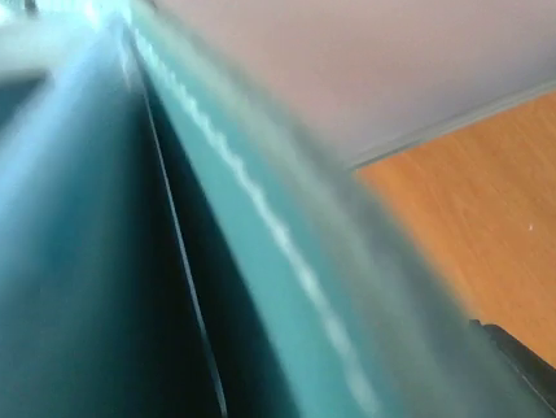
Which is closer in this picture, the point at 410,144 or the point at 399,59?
the point at 399,59

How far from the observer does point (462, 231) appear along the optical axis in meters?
0.616

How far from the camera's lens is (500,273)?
56.6cm

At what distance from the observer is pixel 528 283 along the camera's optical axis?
0.548 m

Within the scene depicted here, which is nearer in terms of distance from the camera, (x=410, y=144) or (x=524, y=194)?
(x=524, y=194)

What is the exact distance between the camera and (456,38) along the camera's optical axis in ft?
2.286

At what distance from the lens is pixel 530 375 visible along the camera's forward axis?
0.068 m

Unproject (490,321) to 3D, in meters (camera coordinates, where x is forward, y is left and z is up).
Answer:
(0.535, -0.227, -0.120)

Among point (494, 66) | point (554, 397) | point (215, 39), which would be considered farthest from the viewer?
point (494, 66)

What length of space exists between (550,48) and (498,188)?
0.950ft

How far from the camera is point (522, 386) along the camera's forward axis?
0.068m

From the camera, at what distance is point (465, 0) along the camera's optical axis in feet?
2.159

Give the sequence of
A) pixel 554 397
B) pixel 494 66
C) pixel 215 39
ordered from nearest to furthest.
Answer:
pixel 554 397, pixel 215 39, pixel 494 66

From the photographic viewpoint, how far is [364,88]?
722 millimetres

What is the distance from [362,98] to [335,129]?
0.062 meters

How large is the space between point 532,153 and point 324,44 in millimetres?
317

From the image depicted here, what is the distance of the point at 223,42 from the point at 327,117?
195mm

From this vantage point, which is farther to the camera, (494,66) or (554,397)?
(494,66)

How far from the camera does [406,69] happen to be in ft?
2.344

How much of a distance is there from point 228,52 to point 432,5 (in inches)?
11.04

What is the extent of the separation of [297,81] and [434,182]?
0.233 m

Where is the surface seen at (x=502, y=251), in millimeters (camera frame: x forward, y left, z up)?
(582, -264, -50)

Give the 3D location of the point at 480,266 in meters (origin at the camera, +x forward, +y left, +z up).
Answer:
(0.580, -0.235, -0.067)
